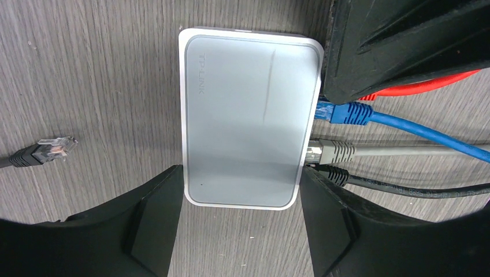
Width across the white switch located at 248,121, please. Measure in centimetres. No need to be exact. It's about 7 centimetres across.
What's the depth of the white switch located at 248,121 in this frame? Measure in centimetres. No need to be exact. The white switch located at 248,121 sits about 13 centimetres away.
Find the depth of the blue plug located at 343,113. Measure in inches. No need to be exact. It's roughly 5 inches from the lens.
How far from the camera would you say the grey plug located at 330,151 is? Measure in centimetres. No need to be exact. The depth is 15 centimetres.
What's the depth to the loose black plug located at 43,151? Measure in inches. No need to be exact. It's roughly 6 inches from the lens.
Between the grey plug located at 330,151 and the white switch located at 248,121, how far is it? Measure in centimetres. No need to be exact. Around 5 centimetres, point to point.
